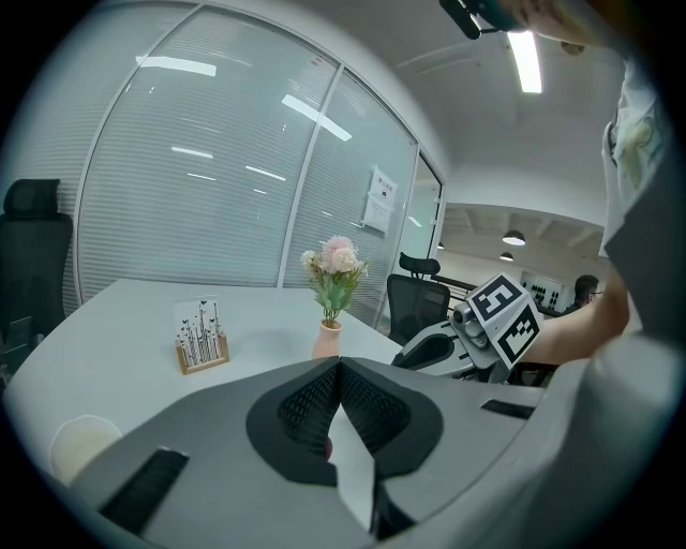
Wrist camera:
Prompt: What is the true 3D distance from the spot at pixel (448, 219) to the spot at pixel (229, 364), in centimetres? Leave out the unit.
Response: 602.2

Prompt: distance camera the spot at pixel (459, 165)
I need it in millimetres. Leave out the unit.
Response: 1976

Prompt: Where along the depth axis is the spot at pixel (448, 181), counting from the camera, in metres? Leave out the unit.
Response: 2.051

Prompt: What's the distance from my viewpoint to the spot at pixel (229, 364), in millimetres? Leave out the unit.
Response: 278

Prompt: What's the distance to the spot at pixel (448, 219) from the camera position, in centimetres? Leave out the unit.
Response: 460.5

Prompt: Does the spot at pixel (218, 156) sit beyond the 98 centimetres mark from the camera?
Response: No.

